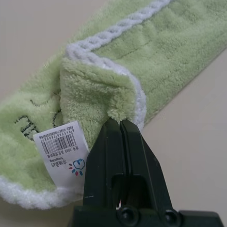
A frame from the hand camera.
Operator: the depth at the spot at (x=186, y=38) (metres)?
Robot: 0.156 m.
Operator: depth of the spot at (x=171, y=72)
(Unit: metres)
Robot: 0.152 m.
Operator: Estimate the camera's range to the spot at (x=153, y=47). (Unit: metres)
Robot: 0.153 m.
